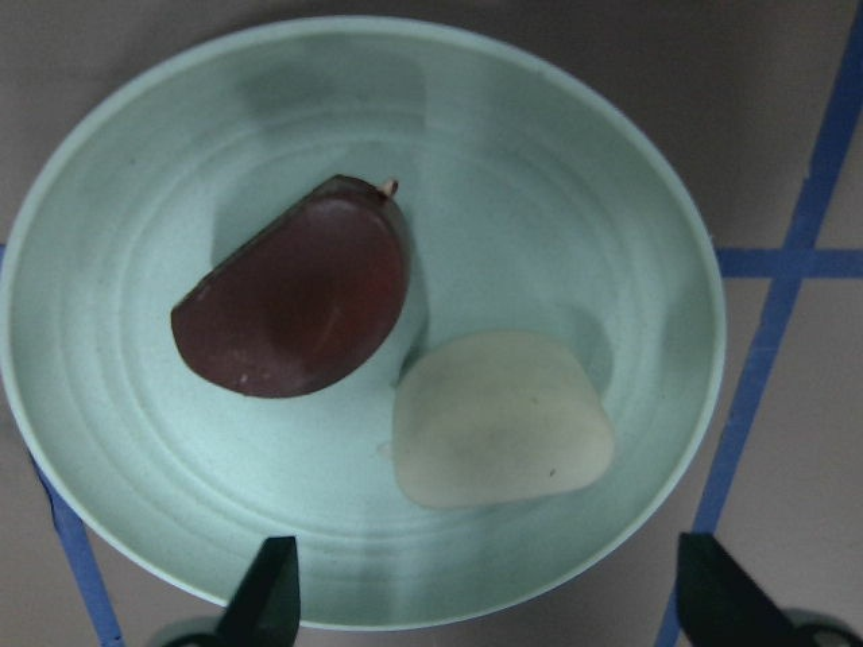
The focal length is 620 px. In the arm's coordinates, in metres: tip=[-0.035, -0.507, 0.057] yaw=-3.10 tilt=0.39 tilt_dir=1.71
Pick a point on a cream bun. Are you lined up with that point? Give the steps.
Cream bun: pixel (499, 421)
Spot straight below the gripper: (476, 503)
Error right in the image ~ 0.006 m
Error up in the image ~ 0.027 m
Image right, in the arm's axes = (cos(yaw), sin(yaw)) = (cos(-3.10), sin(-3.10)) = (-0.999, -0.042)
Image up, in the arm's axes = (-sin(yaw), cos(yaw)) = (0.042, -0.999)
Move = error right * image right + error up * image up = 0.006 * (-0.999, -0.042) + 0.027 * (0.042, -0.999) = (-0.005, -0.027) m
Goal = tip + move = (-0.035, -0.507) + (-0.005, -0.027) = (-0.040, -0.534) m
Length of the move = sqrt((-0.005)**2 + (-0.027)**2) = 0.027 m
Lined up (within 0.02 m)? 0.027 >= 0.02, so no
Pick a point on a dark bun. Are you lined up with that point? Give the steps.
Dark bun: pixel (297, 312)
Spot straight below the gripper: (476, 503)
Error right in the image ~ -0.043 m
Error up in the image ~ 0.061 m
Image right, in the arm's axes = (cos(yaw), sin(yaw)) = (cos(-3.10), sin(-3.10)) = (-0.999, -0.042)
Image up, in the arm's axes = (-sin(yaw), cos(yaw)) = (0.042, -0.999)
Move = error right * image right + error up * image up = -0.043 * (-0.999, -0.042) + 0.061 * (0.042, -0.999) = (0.046, -0.059) m
Goal = tip + move = (-0.035, -0.507) + (0.046, -0.059) = (0.011, -0.566) m
Length of the move = sqrt(0.046**2 + (-0.059)**2) = 0.075 m
Lined up (within 0.02 m)? 0.075 >= 0.02, so no
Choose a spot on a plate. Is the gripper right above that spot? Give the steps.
Plate: pixel (540, 174)
Spot straight below the gripper: (476, 503)
Error right in the image ~ 0.019 m
Error up in the image ~ 0.083 m
Image right, in the arm's axes = (cos(yaw), sin(yaw)) = (cos(-3.10), sin(-3.10)) = (-0.999, -0.042)
Image up, in the arm's axes = (-sin(yaw), cos(yaw)) = (0.042, -0.999)
Move = error right * image right + error up * image up = 0.019 * (-0.999, -0.042) + 0.083 * (0.042, -0.999) = (-0.015, -0.084) m
Goal = tip + move = (-0.035, -0.507) + (-0.015, -0.084) = (-0.050, -0.591) m
Length of the move = sqrt((-0.015)**2 + (-0.084)**2) = 0.085 m
Lined up (within 0.02 m)? 0.085 >= 0.02, so no
